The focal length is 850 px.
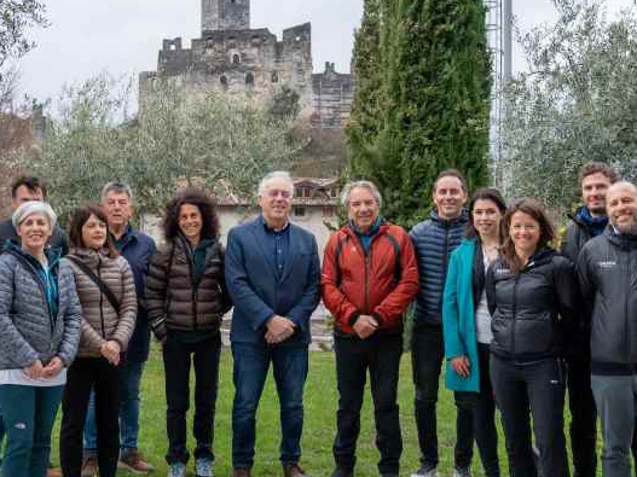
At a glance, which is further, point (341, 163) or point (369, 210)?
point (341, 163)

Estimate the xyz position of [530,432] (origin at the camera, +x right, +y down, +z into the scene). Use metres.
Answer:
(1.33, 1.22, 5.39)

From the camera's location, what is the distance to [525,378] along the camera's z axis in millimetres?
5172

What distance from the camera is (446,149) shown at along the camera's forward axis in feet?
49.2

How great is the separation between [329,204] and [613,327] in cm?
3561

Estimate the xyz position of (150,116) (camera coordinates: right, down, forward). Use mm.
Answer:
(-3664, -2664, 18421)

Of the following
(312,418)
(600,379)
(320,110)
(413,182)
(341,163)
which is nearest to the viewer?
(600,379)

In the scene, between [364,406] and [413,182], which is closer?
[364,406]

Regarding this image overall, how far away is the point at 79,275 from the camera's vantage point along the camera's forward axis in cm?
556

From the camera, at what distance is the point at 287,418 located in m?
6.20

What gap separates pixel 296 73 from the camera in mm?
76498

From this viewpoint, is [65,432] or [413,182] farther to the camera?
[413,182]

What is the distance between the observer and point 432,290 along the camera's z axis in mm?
6050

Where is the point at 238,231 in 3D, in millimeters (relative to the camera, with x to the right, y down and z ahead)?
(-572, -52, 6068)

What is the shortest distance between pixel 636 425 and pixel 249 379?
2585mm

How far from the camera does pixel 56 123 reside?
1896 cm

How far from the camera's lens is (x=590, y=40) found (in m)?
12.0

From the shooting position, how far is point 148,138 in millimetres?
17295

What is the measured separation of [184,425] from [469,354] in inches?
83.4

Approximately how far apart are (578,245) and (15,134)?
21246mm

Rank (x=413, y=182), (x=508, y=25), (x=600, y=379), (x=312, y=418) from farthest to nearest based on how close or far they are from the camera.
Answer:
(x=413, y=182), (x=508, y=25), (x=312, y=418), (x=600, y=379)

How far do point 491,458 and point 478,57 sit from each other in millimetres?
10573

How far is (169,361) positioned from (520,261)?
2576mm
